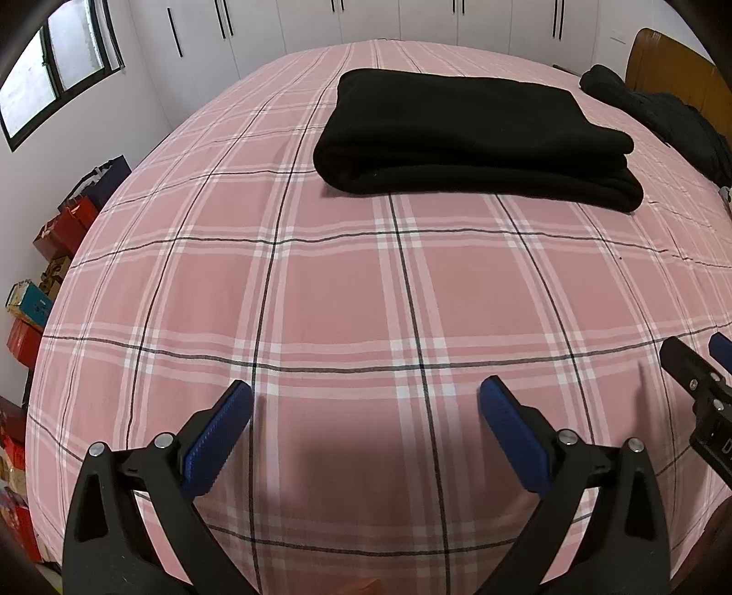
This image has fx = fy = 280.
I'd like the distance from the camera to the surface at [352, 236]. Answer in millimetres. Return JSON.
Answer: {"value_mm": 163}
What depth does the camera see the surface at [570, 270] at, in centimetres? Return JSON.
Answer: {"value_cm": 14.2}
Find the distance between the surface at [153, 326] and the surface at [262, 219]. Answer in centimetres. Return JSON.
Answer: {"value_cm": 10.0}
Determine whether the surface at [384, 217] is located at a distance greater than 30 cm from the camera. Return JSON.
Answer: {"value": false}
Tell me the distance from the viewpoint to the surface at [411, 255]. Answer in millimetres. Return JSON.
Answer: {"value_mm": 153}
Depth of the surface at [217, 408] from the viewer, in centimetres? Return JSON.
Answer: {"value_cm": 8.4}
